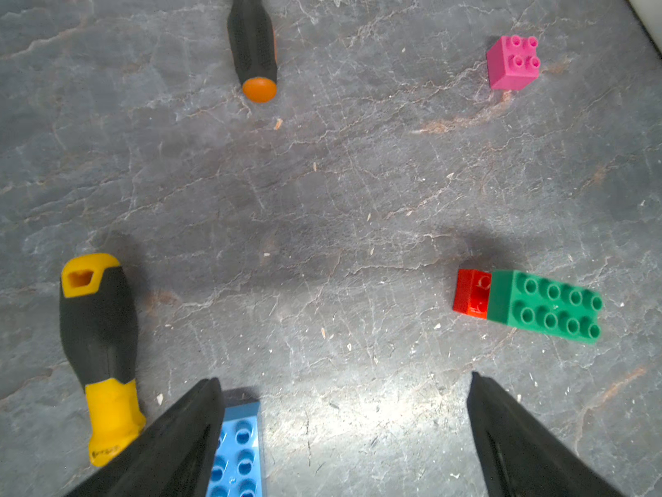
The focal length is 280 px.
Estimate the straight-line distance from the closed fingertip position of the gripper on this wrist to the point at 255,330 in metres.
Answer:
0.060

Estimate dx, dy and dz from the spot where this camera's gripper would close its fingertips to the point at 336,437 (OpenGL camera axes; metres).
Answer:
(0.000, -0.042, -0.047)

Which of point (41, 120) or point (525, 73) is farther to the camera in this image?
point (525, 73)

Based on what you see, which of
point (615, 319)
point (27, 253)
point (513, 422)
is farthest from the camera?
point (615, 319)

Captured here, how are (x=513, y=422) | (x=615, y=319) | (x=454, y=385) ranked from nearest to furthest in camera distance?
(x=513, y=422), (x=454, y=385), (x=615, y=319)

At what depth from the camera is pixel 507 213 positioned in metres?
0.173

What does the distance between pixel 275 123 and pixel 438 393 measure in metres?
0.166

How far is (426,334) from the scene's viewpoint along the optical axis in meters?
0.156

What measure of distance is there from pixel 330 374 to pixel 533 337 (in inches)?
5.05

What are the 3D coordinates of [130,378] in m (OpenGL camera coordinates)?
(-0.084, -0.051, -0.121)

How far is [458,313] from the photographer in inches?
6.33

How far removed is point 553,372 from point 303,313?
161 millimetres

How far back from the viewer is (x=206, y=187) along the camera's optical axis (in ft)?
0.462

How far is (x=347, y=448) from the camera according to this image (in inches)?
5.66

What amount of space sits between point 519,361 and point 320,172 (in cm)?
15.9

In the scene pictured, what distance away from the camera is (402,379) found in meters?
0.152

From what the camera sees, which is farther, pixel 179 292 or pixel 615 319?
pixel 615 319

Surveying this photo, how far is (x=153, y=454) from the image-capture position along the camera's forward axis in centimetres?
6.7

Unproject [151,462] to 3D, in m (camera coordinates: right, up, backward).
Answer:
(-0.041, -0.046, -0.066)

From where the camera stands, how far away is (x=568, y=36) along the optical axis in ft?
0.643

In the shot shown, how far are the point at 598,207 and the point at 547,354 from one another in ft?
0.345

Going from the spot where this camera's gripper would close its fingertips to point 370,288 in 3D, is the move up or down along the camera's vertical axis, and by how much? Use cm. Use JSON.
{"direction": "up", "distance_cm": 2.8}

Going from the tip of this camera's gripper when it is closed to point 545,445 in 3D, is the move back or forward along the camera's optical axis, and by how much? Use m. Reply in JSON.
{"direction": "back", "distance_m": 0.032}

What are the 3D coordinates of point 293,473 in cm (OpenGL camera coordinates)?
(-1.8, -10.3, -13.8)

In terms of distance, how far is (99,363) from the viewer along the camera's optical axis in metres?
0.112

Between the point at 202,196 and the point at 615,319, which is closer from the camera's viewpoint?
the point at 202,196

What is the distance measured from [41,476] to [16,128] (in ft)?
0.461
